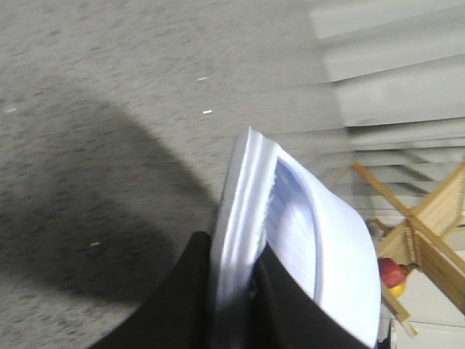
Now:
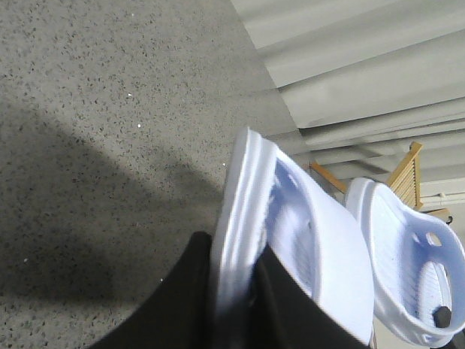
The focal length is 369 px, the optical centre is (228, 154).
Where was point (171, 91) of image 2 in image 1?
[239, 76]
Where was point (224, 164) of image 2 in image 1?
hidden
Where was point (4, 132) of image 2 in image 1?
[87, 105]
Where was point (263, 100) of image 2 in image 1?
[318, 93]
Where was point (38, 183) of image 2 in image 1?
[113, 163]
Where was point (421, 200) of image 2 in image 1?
[463, 212]
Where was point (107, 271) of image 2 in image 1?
[167, 261]
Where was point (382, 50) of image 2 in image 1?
[455, 52]
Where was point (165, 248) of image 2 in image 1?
hidden
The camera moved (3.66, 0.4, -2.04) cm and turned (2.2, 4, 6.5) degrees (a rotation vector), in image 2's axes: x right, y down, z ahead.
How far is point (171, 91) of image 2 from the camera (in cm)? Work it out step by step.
In image 1: (239, 76)
Lens distortion: small
Corrected for the turn = (239, 76) rotated by (-2.2, -4, -6.5) degrees = (205, 91)
Disparity in x = 205 − 171 = 34 px
Pixels from centre = 205 − 228 = -23 px
Depth = (focal length × move right − pixels from centre × move ahead) / disparity = (369 × 3.66 − (-23) × (-2.04)) / 34 = (1350.54 − 46.92) / 34 = 1303.62 / 34 = 38.3 cm
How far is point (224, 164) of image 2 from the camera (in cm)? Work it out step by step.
In image 1: hidden, so can't triangulate
Depth by eye ≈ 48.6 cm
